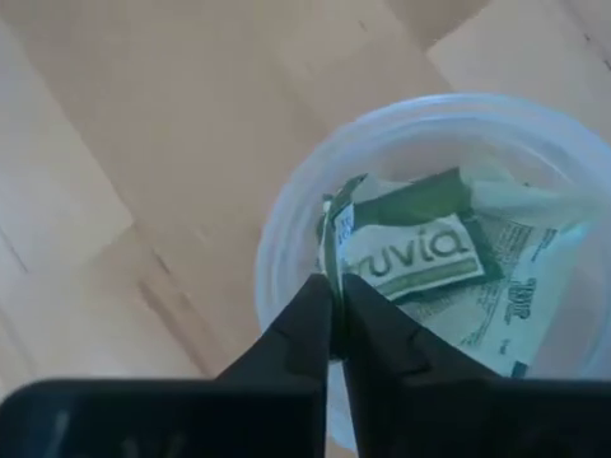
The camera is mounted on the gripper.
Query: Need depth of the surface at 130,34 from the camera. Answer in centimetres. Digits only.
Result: 17.9
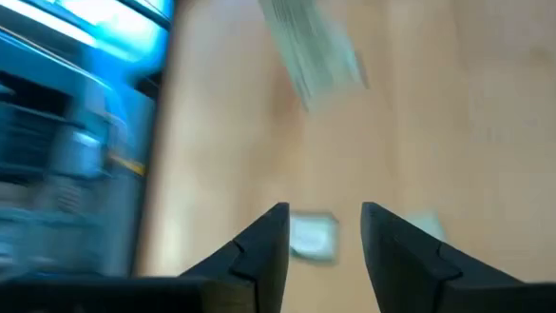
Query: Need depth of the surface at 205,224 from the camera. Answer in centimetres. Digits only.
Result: 36.4
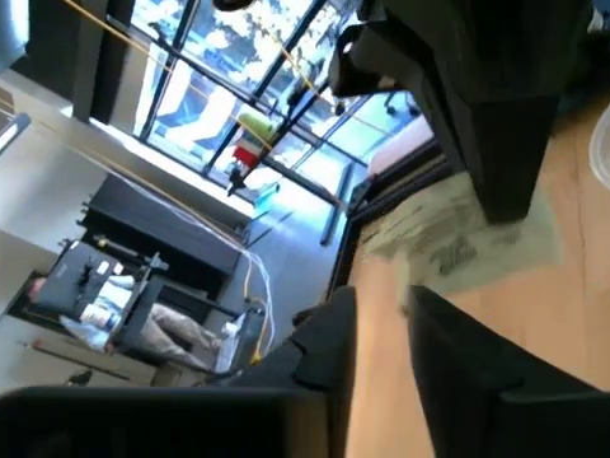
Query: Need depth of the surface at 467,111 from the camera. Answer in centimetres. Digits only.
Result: 12.4
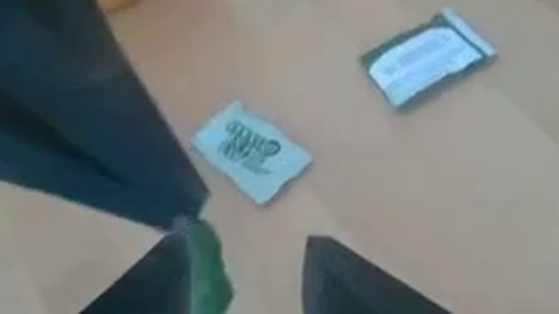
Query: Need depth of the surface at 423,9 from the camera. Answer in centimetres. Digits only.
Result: 36.3
